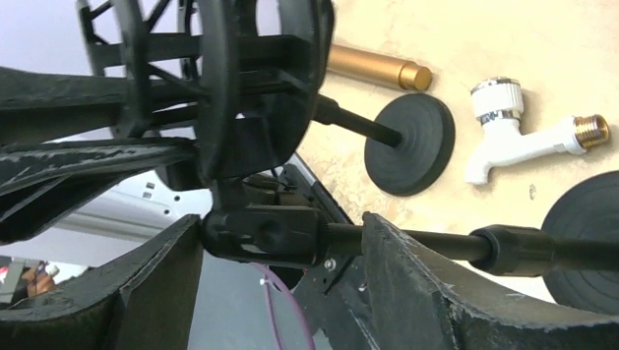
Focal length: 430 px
Is the spot at pixel 507,20 farther from the camera than the spot at pixel 384,33, or is it the other way around?
Answer: spot at pixel 384,33
From the spot at pixel 72,149, how far is the gold cylinder at 376,67, in mm? Digits only. Answer 'N/A' if you can't see it.
Answer: 417
Give me the depth of the spot at pixel 76,118. (Unit: mm) Digits only.
Answer: 114
Report the depth value at the white tap. (Unit: mm) Digits only. Answer 'N/A' if you can't see it.
Answer: 336
From the camera, how far is the thin black stand at 454,246, in mm? Digits only. Answer 'N/A' if you can't see it.
Answer: 181
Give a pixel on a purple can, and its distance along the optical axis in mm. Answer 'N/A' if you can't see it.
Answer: N/A
